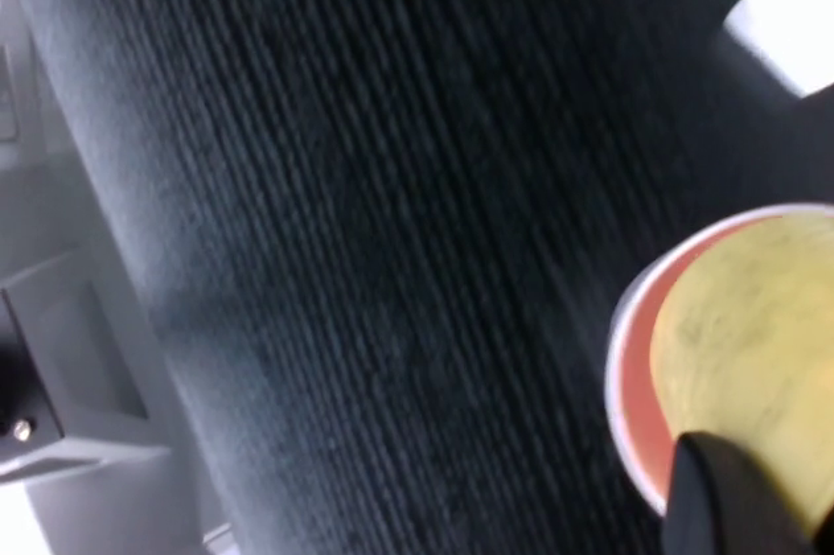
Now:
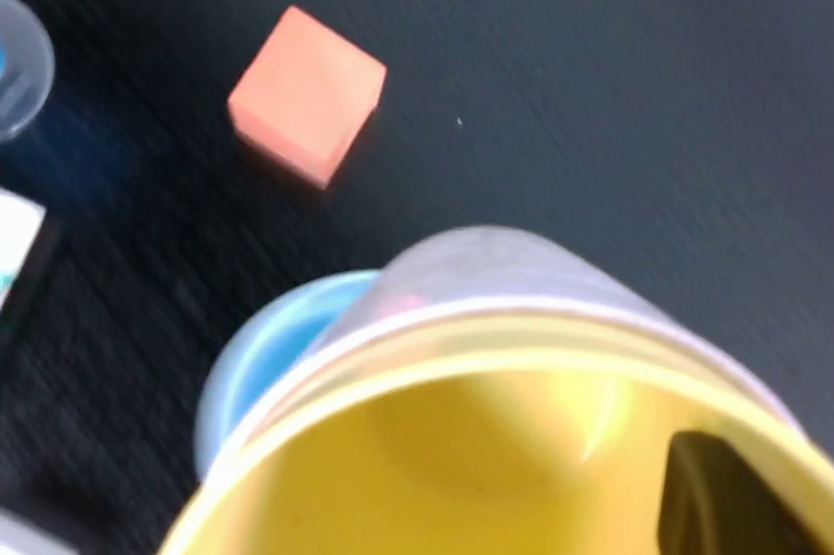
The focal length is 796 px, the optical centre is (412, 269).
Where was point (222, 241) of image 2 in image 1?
out of view
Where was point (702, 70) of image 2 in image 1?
out of view
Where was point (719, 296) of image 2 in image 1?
out of view
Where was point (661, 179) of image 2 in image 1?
out of view
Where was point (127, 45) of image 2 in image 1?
out of view
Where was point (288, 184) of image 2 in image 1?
out of view
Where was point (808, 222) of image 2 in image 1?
out of view
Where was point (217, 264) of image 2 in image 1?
out of view
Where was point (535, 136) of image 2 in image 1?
out of view
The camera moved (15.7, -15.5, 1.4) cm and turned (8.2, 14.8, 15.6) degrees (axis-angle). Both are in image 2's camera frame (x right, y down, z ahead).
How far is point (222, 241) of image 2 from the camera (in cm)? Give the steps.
Match in image 1: out of view, so can't triangulate
Depth by eye ≈ 26.5 cm
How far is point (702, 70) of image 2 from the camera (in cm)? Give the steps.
Match in image 1: out of view, so can't triangulate
Depth by eye ≈ 29.3 cm
